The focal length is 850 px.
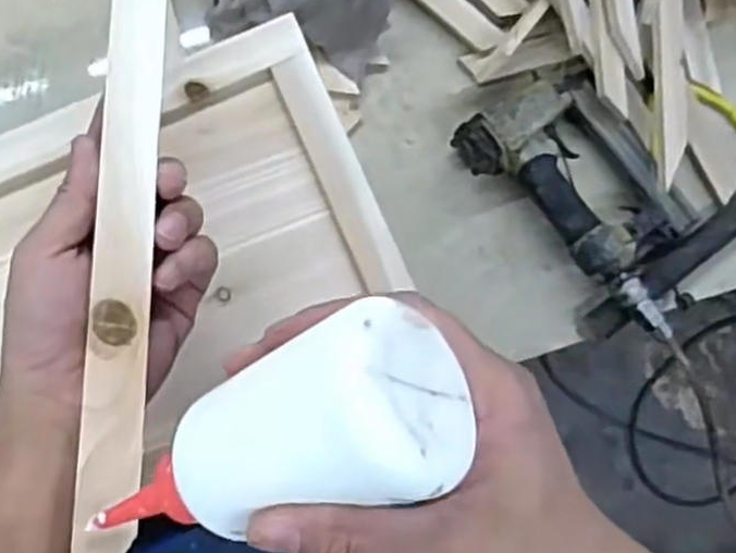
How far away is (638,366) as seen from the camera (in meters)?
1.463

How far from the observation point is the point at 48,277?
14.92 inches

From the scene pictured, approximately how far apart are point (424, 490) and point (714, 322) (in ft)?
4.438

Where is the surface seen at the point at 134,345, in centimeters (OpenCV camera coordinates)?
(-10.7, 3.2, 38.1)

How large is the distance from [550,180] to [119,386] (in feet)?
1.557

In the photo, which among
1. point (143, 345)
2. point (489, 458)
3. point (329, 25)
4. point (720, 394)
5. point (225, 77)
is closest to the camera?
point (489, 458)

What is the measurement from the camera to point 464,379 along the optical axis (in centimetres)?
27.9

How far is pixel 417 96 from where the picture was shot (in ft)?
2.551

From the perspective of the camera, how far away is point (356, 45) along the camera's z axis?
0.743 meters

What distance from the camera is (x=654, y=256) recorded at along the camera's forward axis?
2.534 feet

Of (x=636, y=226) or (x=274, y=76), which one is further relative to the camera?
(x=636, y=226)

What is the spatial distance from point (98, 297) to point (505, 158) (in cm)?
43.7

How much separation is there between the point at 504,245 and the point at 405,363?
529mm

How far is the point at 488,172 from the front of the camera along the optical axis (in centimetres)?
74.0

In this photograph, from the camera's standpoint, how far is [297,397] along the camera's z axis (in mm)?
248

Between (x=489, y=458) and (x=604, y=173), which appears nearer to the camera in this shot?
(x=489, y=458)

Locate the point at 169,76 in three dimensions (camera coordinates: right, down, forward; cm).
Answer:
(-12.2, -12.3, 51.4)

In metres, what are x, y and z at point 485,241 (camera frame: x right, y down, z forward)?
(0.104, -0.032, 0.769)

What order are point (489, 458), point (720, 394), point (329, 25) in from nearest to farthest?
1. point (489, 458)
2. point (329, 25)
3. point (720, 394)

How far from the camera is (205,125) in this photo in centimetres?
53.6

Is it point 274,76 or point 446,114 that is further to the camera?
point 446,114

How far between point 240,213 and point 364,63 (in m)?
0.290

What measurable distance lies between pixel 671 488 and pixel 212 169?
3.793ft
